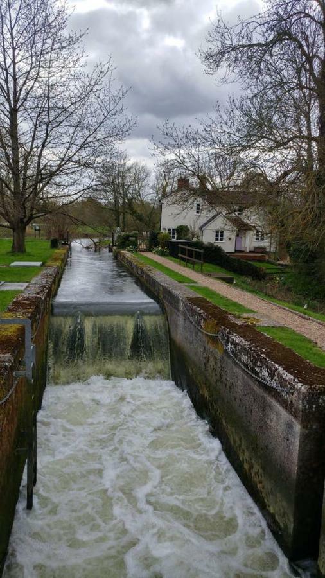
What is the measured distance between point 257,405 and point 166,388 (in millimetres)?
3581

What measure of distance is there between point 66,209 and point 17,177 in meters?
3.56

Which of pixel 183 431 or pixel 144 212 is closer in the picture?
pixel 183 431

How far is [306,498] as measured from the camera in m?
4.04

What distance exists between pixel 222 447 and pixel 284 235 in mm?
9969

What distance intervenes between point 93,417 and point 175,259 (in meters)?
16.0

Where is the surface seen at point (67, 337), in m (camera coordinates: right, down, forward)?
(-2.00, 1.02, 8.84)

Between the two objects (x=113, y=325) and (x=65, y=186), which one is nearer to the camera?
(x=113, y=325)

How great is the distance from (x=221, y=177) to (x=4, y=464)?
677 inches

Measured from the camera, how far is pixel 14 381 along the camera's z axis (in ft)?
14.8

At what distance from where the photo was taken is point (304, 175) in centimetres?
1319

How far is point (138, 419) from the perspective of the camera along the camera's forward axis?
7.04 metres

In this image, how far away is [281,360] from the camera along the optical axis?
15.6ft

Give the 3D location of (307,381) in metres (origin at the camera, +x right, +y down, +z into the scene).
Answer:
(1.40, 0.89, 4.09)

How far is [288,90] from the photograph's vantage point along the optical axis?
1422cm

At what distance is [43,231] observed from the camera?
4184cm

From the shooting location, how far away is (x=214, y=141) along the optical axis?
55.1ft

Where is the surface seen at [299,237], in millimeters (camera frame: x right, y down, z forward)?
(5460, -2033, 16797)

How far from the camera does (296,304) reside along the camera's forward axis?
15117 millimetres

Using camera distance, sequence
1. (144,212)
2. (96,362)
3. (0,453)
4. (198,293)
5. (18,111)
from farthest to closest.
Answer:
1. (144,212)
2. (18,111)
3. (198,293)
4. (96,362)
5. (0,453)

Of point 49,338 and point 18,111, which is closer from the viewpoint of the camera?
point 49,338

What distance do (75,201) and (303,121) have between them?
30.1 feet

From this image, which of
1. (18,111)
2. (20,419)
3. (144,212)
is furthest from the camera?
(144,212)
